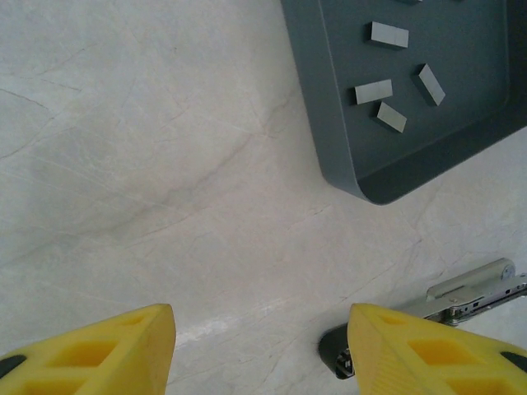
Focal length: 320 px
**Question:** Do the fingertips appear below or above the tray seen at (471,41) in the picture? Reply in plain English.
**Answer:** In the picture, the fingertips are below the tray seen at (471,41).

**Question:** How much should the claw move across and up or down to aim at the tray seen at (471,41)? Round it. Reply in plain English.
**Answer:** Jog 19 centimetres right and 7 centimetres up.

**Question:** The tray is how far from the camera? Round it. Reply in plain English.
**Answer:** Roughly 29 centimetres.

